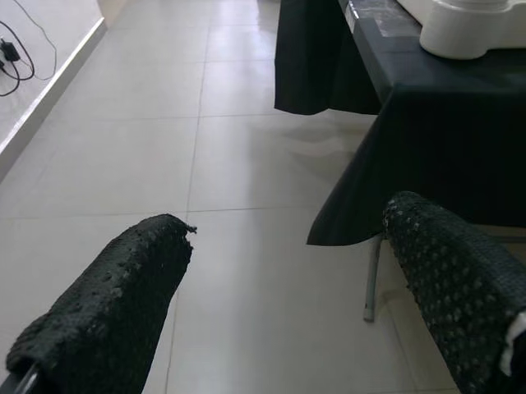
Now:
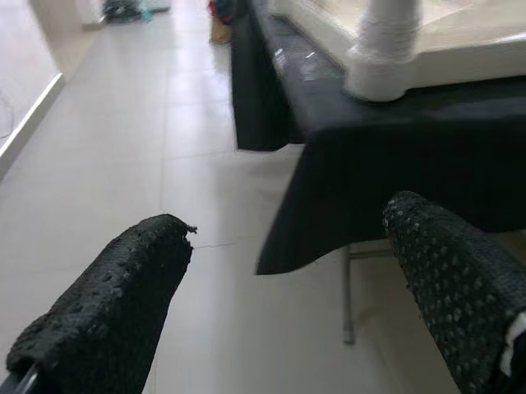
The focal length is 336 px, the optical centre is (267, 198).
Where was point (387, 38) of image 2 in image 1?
out of view
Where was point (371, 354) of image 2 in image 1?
[391, 334]
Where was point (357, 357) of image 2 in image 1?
[375, 335]
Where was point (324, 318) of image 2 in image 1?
[346, 293]
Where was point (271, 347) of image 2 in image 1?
[291, 314]
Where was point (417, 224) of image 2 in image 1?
on the gripper
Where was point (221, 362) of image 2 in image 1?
[240, 321]
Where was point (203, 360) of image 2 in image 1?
[223, 317]
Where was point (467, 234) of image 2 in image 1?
on the gripper
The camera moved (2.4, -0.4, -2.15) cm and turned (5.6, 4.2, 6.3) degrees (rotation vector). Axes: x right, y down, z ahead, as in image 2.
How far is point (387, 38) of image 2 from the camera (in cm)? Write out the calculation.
Match in image 1: out of view, so can't triangulate
Depth by eye ≈ 27.0 cm
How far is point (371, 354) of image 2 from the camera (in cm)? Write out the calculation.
Match in image 1: (391, 334)
Lens distortion: small
With the camera's turn undone = (391, 334) rotated by (-5.6, -4.2, -6.3) degrees = (384, 356)
Parallax in x = 384 − 371 = 13 px
Pixels from centre = 384 − 267 = 117 px
Depth = (focal length × move right − pixels from centre × move ahead) ÷ parallax = (336 × 2.4 − 117 × (-2.15)) ÷ 13 = (806.4 − (-251.55)) ÷ 13 = 1057.95 ÷ 13 = 81.4 cm
